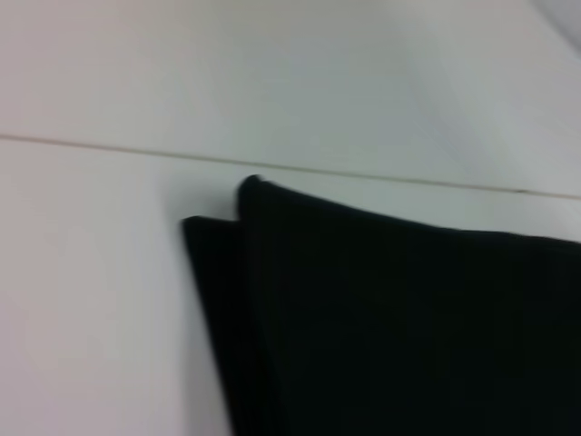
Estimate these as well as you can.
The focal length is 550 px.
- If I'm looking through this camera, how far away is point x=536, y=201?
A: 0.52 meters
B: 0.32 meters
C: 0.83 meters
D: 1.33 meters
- A: 0.52 meters
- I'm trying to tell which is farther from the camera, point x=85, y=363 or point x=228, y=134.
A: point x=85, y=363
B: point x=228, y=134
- B: point x=228, y=134
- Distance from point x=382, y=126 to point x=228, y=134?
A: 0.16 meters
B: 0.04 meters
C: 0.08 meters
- A: 0.16 meters
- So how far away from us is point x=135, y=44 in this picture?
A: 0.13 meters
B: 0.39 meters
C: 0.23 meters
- B: 0.39 meters
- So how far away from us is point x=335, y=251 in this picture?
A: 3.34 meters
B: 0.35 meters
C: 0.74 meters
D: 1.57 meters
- B: 0.35 meters
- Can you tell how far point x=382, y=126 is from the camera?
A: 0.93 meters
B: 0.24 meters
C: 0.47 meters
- C: 0.47 meters
